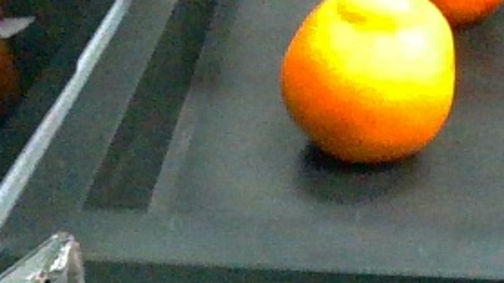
1. Looking at the big orange at (367,68), how wide is it?
1. 5.9 centimetres
2. 3.8 centimetres
3. 9.2 centimetres
3. 9.2 centimetres
